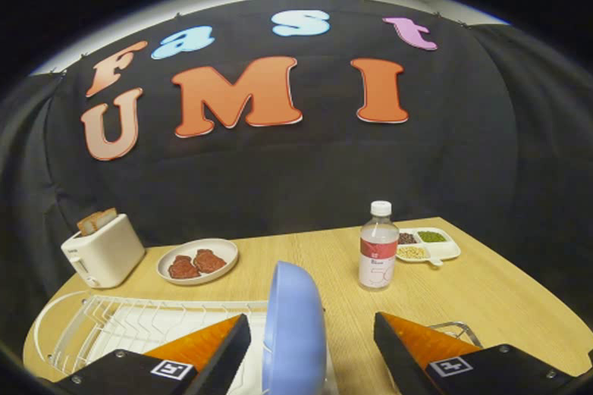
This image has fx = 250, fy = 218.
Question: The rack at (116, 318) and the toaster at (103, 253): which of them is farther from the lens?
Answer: Looks like the toaster.

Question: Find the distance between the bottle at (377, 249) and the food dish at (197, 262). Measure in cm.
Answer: 39.9 cm or so.

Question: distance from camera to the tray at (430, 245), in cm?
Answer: 49.7 cm or so.

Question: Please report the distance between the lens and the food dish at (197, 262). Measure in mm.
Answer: The food dish at (197, 262) sits about 536 mm away.

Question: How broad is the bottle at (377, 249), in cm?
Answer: Approximately 5.8 cm.

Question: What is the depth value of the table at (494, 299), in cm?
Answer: The depth is 32.2 cm.

